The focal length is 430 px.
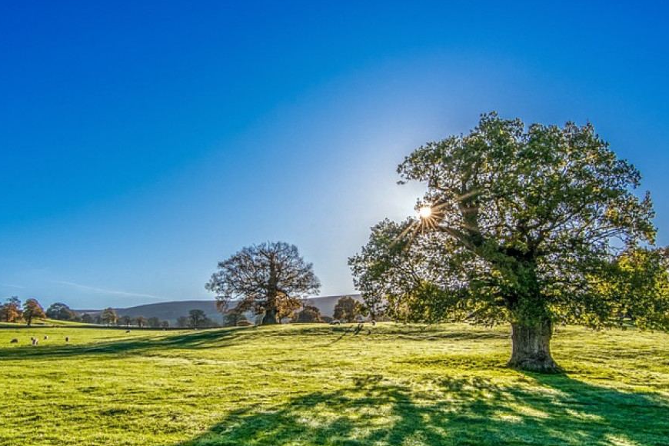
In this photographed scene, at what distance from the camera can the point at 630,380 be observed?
22.5 m

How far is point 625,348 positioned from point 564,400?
22.6 metres

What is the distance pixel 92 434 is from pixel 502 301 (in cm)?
2153

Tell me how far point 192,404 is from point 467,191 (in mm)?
19068

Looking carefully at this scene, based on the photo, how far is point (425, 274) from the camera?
2746 cm

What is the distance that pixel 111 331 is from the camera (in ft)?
218

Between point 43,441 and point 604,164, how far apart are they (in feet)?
93.9

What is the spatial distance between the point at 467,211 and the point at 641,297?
9807 mm

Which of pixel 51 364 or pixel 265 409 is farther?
pixel 51 364

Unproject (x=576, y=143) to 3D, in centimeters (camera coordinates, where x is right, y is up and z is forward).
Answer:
(1442, 477, 2617)

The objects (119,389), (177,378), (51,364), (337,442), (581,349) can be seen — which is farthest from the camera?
(581,349)

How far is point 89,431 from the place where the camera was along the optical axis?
420 inches

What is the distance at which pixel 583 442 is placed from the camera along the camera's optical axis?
10843mm

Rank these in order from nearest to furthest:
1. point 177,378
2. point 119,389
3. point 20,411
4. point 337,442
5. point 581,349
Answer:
point 337,442 → point 20,411 → point 119,389 → point 177,378 → point 581,349

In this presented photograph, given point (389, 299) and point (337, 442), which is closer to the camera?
point (337, 442)

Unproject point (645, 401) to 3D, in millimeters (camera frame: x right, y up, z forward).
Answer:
(11637, -6683, 16867)

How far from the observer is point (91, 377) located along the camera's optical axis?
18978 millimetres

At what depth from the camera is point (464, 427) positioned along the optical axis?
1193 cm

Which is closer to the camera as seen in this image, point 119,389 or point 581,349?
point 119,389

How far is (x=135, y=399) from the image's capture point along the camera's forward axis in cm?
1447

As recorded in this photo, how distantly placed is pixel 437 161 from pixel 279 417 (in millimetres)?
19278

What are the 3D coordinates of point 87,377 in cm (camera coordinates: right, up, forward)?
(-1099, -684, 1917)

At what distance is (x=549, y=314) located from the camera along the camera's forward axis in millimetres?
23276
